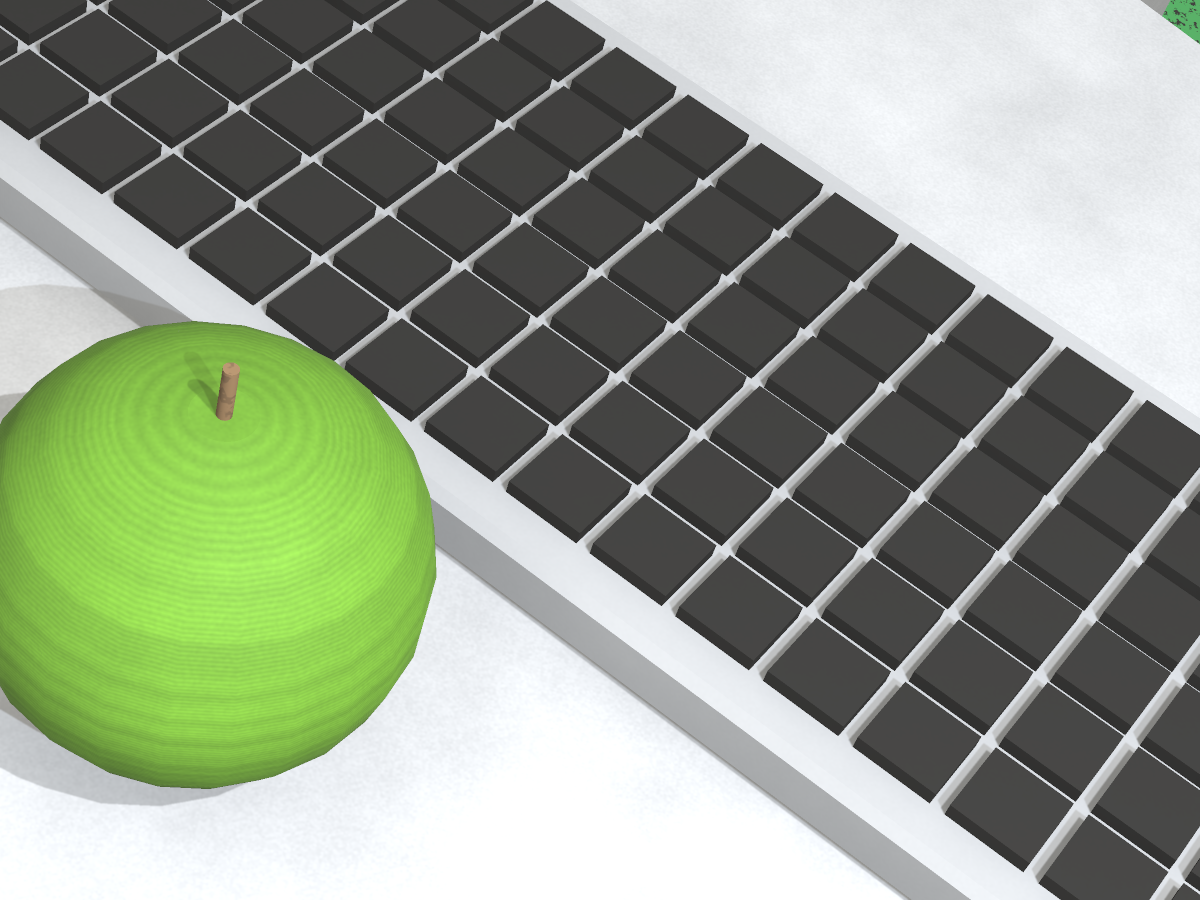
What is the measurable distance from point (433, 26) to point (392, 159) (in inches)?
1.67

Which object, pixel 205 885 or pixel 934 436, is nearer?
pixel 205 885

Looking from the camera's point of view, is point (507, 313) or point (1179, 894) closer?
point (1179, 894)

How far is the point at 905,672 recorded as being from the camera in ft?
1.397

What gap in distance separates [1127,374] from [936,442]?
53 mm

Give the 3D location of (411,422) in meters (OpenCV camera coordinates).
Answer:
(-0.034, -0.005, 0.438)

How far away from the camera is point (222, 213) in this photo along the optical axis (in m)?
0.459

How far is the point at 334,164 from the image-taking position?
1.550ft

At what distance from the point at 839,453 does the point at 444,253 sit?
0.085m

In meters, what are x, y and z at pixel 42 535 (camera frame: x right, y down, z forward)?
(-0.081, 0.012, 0.352)

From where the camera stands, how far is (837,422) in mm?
457

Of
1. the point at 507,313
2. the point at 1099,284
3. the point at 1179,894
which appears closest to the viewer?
the point at 1179,894

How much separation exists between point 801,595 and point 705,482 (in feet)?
0.092

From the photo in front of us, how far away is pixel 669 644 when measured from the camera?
418mm

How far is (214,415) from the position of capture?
1.174ft

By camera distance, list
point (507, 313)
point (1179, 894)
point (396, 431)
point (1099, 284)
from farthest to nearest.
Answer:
point (1099, 284)
point (507, 313)
point (1179, 894)
point (396, 431)

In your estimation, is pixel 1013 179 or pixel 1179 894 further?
pixel 1013 179

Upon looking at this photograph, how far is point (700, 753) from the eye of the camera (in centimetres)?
42.2

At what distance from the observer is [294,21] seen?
496 mm

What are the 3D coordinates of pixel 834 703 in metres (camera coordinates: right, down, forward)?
(0.040, 0.043, 0.414)

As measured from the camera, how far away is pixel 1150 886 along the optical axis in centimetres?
40.4

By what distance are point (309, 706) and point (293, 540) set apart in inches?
1.04
